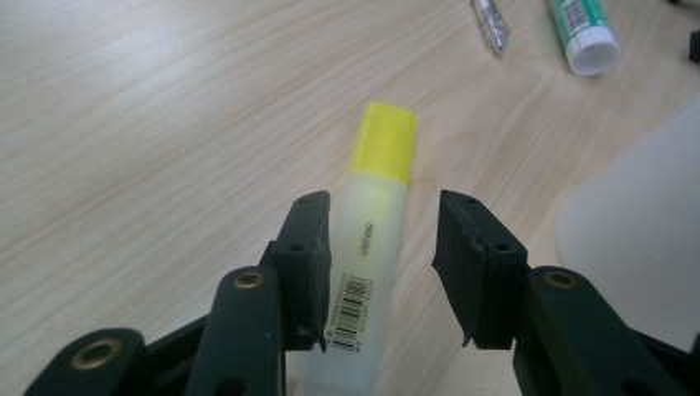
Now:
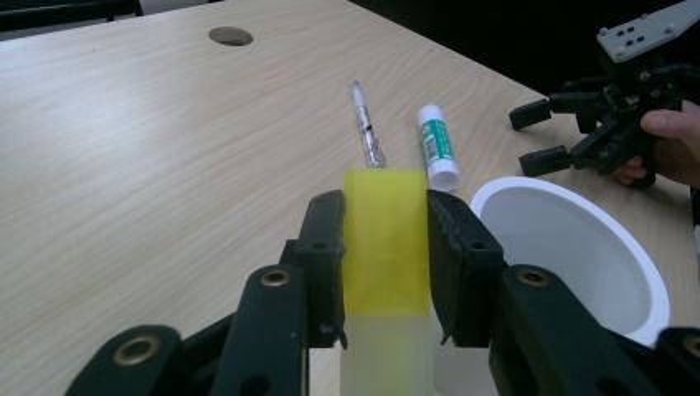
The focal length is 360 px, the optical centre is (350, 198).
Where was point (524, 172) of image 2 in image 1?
[690, 55]
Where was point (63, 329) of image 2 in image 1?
[117, 217]
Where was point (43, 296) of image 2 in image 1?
[89, 174]
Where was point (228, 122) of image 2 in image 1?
out of view
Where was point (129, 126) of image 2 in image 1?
out of view
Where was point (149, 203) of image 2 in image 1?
[209, 68]
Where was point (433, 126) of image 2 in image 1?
out of view
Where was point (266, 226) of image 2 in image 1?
[362, 105]
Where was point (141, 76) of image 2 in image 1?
out of view
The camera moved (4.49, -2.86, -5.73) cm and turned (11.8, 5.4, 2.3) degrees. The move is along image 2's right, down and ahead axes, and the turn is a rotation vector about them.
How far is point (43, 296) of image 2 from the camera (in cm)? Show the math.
Same point in image 1: (89, 174)
Lens distortion: small
Corrected for the turn = (89, 174) rotated by (-11.8, -5.4, -2.3) degrees = (31, 262)
Shift in y = 262 - 296 = -34 px
Pixels from centre = 262 - 198 = 64 px
Depth = (focal length * move down - pixels from centre * move ahead) / shift = (360 * (-2.86) - 64 * (-5.73)) / (-34) = (-1029.6 - (-366.72)) / (-34) = -662.88 / (-34) = 19.5 cm
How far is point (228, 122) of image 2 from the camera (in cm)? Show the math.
Same point in image 1: out of view, so can't triangulate
Estimated depth ≈ 31.1 cm
